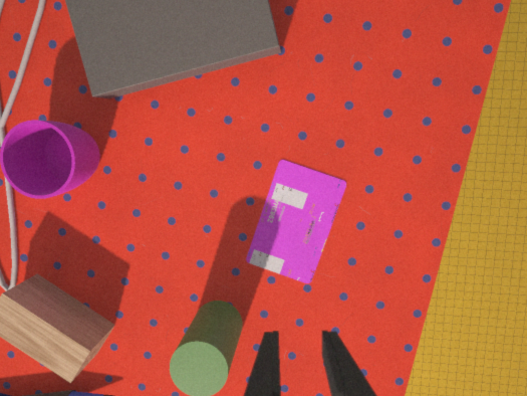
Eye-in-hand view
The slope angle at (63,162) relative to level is 0°.
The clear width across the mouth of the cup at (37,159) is 4.9 cm.
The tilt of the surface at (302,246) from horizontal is 0°.
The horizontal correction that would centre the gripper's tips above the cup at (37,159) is 18.9 cm.
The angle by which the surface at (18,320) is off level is 0°.
